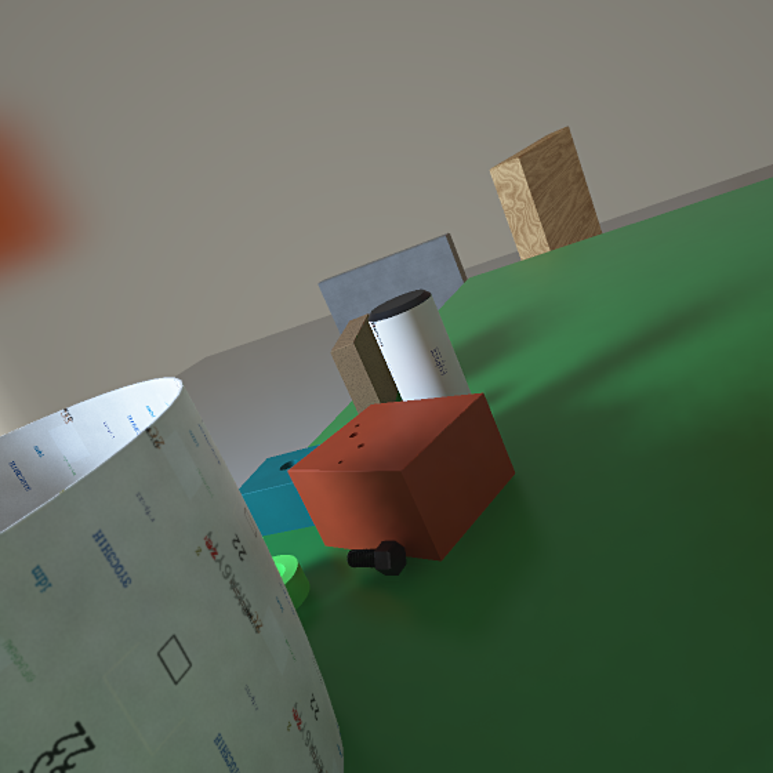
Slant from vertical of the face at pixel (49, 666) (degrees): 1
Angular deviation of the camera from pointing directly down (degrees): 74
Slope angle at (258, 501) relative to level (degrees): 90
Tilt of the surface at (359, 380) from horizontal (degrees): 90
